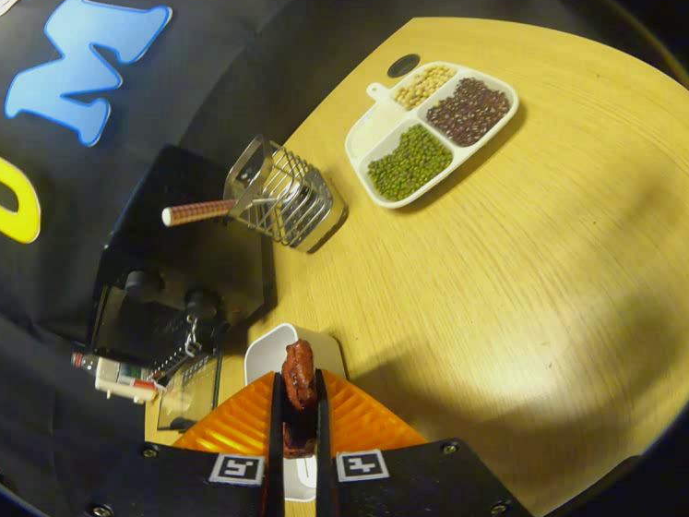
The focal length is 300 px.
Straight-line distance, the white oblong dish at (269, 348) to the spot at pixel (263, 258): 18.7 cm.
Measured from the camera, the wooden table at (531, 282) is 13.6 cm away.
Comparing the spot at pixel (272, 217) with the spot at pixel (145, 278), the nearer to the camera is the spot at pixel (145, 278).
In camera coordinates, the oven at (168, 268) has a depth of 23.8 cm.
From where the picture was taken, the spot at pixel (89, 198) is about 46.2 cm away.
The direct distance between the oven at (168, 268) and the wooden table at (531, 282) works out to 28.4 cm.
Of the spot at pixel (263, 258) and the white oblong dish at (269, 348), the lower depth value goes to the white oblong dish at (269, 348).
